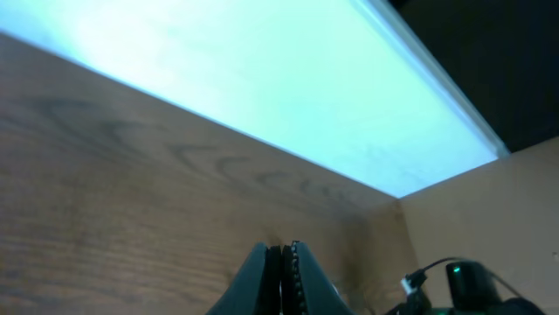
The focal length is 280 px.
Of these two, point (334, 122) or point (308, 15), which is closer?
point (308, 15)

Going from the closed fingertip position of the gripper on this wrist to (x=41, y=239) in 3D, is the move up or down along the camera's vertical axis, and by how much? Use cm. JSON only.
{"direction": "down", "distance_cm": 6.4}

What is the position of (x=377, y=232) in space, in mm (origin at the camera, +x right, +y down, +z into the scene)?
(304, 235, 895)

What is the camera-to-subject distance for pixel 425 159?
87.6cm

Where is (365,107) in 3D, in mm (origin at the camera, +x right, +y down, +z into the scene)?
(189, -114, 639)

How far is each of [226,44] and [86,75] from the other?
239mm

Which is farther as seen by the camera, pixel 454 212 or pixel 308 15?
pixel 454 212

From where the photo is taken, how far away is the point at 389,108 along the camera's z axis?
0.651 m

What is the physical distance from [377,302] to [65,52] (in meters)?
0.856

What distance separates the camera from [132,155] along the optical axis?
0.460 m

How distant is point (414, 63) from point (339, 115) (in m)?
0.186

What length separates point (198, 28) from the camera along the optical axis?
0.436m

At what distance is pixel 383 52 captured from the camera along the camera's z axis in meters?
0.512

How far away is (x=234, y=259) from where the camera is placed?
504 millimetres

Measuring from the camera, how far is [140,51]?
46.0 centimetres

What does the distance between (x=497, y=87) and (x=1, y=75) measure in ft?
3.110

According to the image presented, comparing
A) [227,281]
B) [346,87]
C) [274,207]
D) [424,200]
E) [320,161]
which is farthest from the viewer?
[424,200]

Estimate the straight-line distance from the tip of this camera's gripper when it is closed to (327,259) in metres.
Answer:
0.625

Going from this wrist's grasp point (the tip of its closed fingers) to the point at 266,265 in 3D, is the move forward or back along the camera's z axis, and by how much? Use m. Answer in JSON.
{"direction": "back", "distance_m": 0.019}

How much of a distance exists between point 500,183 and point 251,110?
806mm

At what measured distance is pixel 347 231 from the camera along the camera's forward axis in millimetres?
780

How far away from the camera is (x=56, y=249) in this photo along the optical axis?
34.3 centimetres

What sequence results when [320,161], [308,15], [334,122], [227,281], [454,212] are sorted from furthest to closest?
[454,212]
[320,161]
[334,122]
[227,281]
[308,15]

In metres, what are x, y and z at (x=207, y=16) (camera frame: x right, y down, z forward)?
(-0.111, -0.211, 0.421)

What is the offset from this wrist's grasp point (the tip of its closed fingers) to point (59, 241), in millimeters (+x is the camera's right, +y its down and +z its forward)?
(-274, 69, 253)

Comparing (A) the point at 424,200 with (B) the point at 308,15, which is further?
(A) the point at 424,200

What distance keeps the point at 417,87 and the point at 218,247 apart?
1.678ft
